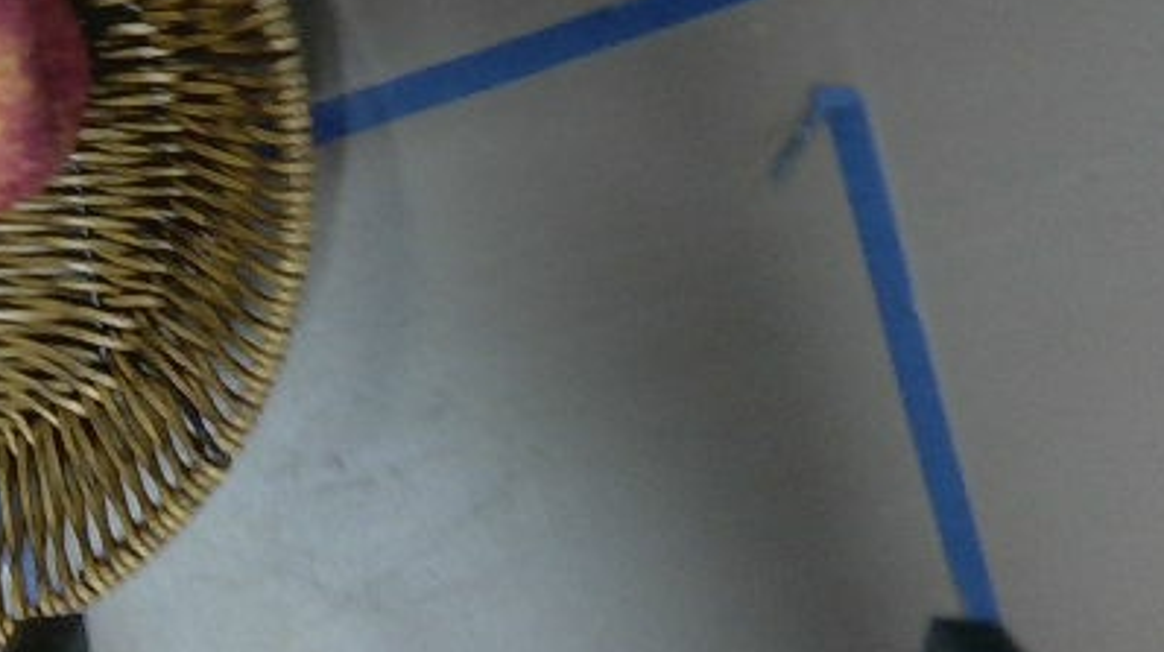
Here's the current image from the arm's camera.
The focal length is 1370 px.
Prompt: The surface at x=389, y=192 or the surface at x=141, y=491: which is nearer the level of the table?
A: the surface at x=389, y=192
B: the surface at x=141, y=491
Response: A

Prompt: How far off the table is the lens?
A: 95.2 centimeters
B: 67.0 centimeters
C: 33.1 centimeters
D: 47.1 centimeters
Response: C

